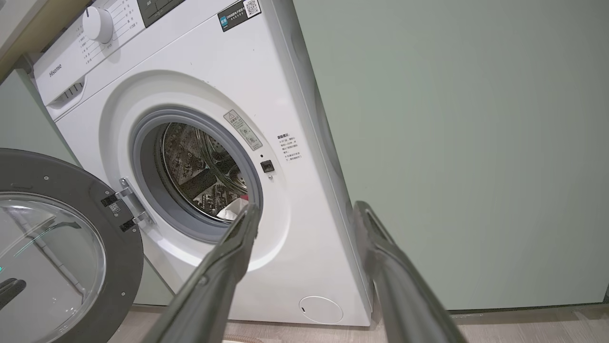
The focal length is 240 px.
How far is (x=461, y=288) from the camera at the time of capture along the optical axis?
45.2 cm

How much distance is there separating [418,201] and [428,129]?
4.91 inches

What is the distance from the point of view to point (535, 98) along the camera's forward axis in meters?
0.294

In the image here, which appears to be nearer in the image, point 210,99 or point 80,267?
point 210,99

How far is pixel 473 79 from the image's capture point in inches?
11.89

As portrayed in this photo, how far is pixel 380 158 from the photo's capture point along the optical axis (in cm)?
37.6

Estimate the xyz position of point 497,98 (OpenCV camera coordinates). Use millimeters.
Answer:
(259, -98, 304)

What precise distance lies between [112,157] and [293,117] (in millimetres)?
478

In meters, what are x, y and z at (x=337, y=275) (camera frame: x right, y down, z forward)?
(0.072, 0.228, 0.506)

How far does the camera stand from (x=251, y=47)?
13.54 inches

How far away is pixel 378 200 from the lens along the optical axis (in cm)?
41.0

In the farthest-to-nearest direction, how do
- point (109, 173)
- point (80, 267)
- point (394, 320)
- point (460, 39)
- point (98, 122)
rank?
point (80, 267)
point (109, 173)
point (98, 122)
point (460, 39)
point (394, 320)

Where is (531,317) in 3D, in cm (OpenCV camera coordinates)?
(50.1, 32.5, 48.4)

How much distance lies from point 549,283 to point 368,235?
0.561m

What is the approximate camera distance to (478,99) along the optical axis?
0.310 m

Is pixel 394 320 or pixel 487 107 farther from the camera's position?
pixel 487 107

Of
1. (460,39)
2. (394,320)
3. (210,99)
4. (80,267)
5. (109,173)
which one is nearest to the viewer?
(394,320)

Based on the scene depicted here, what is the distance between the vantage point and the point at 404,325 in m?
0.061

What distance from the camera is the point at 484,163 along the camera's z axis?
343 millimetres

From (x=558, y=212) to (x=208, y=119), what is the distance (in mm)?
609

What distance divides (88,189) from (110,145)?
107mm

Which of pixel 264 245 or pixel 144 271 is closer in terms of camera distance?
pixel 264 245

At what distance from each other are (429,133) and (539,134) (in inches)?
5.69
